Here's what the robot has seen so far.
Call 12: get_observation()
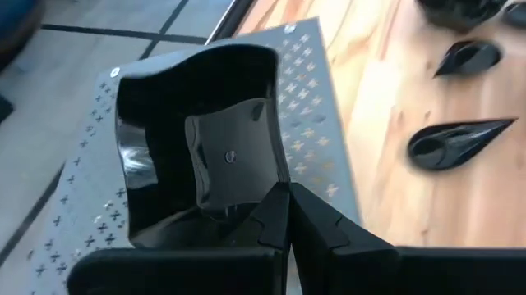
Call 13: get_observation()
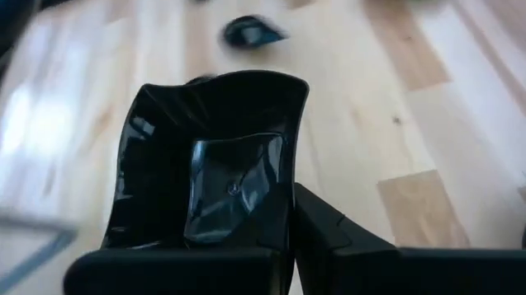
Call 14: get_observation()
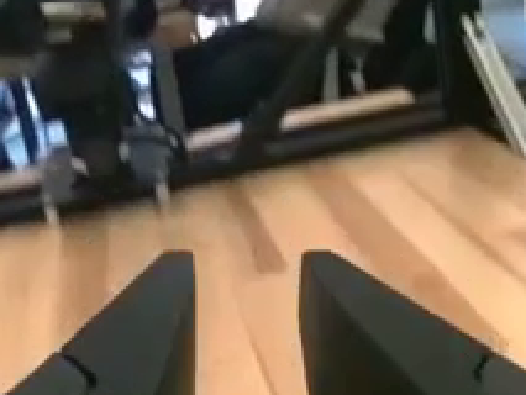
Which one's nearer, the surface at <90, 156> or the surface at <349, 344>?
Of the surface at <90, 156> and the surface at <349, 344>, the lower depth value goes to the surface at <349, 344>.
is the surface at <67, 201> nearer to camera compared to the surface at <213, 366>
No
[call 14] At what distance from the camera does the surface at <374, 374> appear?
From the lens, the surface at <374, 374> is about 80 millimeters away.
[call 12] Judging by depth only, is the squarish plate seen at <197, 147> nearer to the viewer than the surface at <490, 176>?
Yes
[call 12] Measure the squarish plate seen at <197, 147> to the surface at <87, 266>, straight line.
The Euclidean distance from the squarish plate seen at <197, 147> to the surface at <87, 266> measures 130 millimeters.
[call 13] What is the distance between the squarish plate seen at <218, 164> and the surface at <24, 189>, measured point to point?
Measured in 3D, the distance from the squarish plate seen at <218, 164> to the surface at <24, 189> is 325 millimeters.
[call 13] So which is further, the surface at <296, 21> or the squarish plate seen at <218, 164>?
Comparing how far the surface at <296, 21> and the squarish plate seen at <218, 164> are from the camera, the farther is the surface at <296, 21>.
